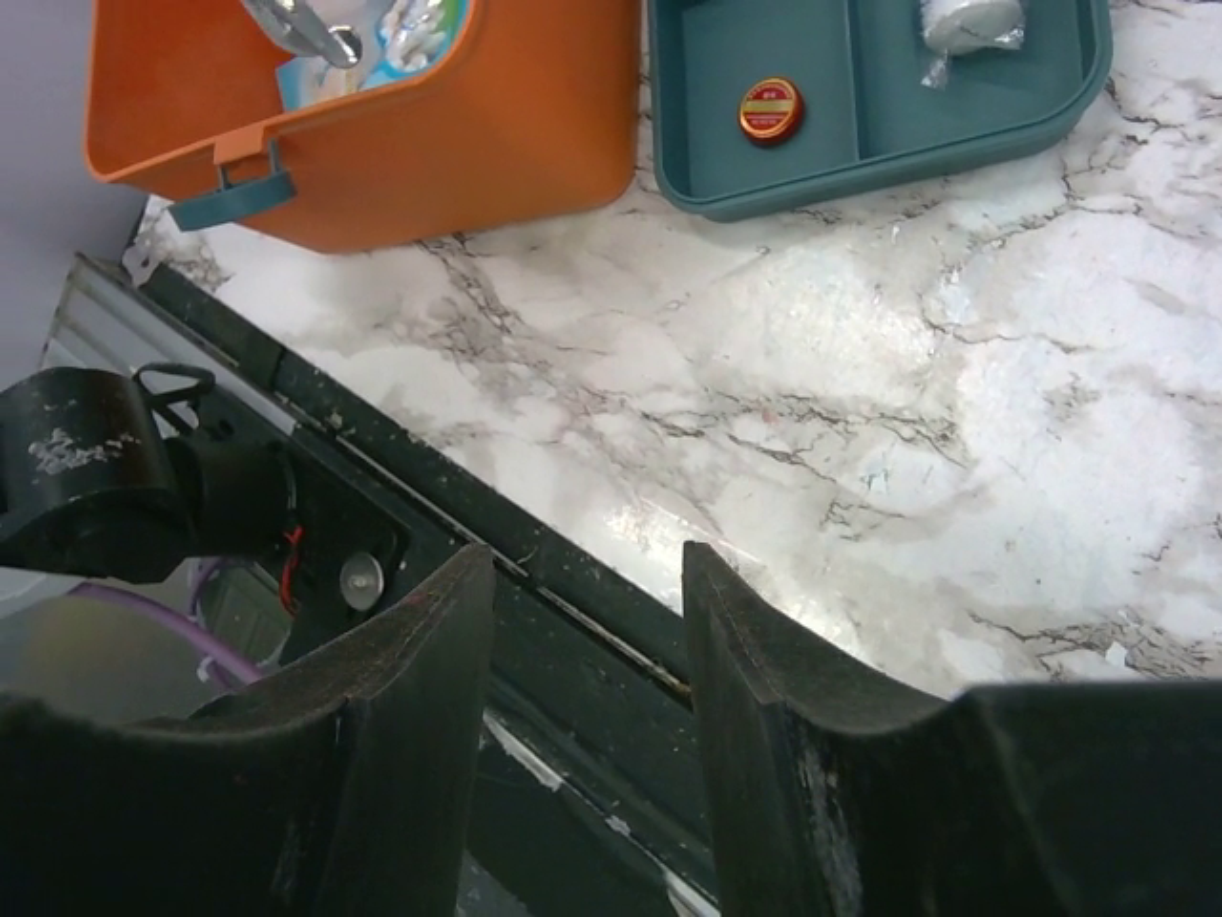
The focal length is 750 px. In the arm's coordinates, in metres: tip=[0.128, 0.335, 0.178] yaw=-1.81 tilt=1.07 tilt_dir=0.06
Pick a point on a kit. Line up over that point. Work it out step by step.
Kit: pixel (497, 134)
Where the gripper would land: (801, 558)
Gap right in the picture ≈ -0.081 m
Gap up in the picture ≈ 0.155 m
Picture right, in the arm's axes = (cos(yaw), sin(yaw)) = (cos(-1.81), sin(-1.81)) = (-0.237, -0.972)
Picture up, in the arm's axes = (-sin(yaw), cos(yaw)) = (0.972, -0.237)
Move = gap right × picture right + gap up × picture up = -0.081 × (-0.237, -0.972) + 0.155 × (0.972, -0.237) = (0.170, 0.042) m
Target = tip + move = (0.128, 0.335) + (0.170, 0.042) = (0.298, 0.377) m
Distance to move = √(0.170² + 0.042²) = 0.175 m
Lined up before moving (within 0.02 m)? 0.175 ≥ 0.02, so no
